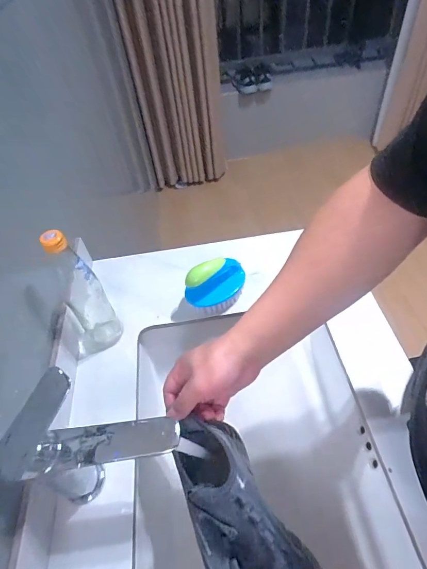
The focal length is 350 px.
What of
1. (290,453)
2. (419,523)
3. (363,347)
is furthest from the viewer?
(363,347)

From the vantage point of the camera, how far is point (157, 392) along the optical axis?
23.91 inches

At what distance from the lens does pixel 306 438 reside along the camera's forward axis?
0.534m

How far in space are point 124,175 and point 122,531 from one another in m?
1.431

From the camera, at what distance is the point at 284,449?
54.4 cm

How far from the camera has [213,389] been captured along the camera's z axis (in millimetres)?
379

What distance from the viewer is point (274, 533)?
1.089ft

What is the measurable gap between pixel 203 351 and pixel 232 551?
0.199 meters

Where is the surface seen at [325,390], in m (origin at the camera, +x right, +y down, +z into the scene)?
(0.171, 0.162, 0.537)

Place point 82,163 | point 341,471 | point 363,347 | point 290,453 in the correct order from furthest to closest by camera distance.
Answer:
point 82,163
point 363,347
point 290,453
point 341,471

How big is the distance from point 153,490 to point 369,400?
0.341 m

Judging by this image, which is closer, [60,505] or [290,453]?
[60,505]

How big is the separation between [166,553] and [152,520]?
1.75 inches

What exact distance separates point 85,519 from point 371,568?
332 mm

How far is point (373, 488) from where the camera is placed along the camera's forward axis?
17.45 inches

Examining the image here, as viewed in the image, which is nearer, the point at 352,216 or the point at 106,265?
the point at 352,216

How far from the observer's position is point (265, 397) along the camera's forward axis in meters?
0.587

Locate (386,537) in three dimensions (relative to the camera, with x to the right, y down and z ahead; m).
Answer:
(0.201, 0.294, 0.409)

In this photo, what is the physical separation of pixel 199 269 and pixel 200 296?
0.045m

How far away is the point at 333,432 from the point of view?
513mm

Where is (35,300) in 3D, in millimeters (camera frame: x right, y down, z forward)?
(-360, 32, 710)

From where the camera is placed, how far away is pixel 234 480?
1.180ft

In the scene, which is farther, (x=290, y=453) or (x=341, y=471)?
(x=290, y=453)
